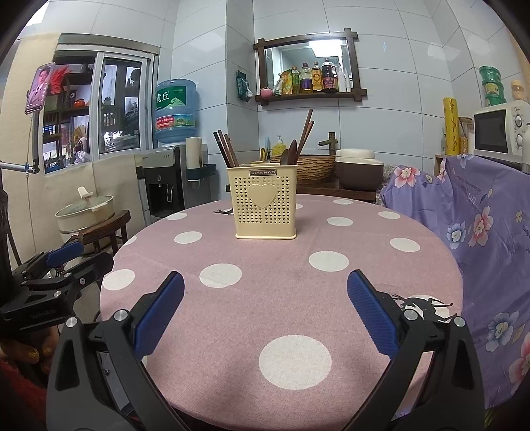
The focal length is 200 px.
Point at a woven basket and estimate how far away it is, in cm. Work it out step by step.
Position in the image: (315, 168)
Endpoints: (316, 154), (316, 182)
Size in pixels = 182 − 154 = 28 px
Actual size ≈ 13.6 cm
Depth = focal length × actual size ÷ size in pixels = 200 × 13.6 ÷ 28 = 97.1 cm
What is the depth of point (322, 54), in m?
1.065
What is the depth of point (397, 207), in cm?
73.6
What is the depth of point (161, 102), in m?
0.918
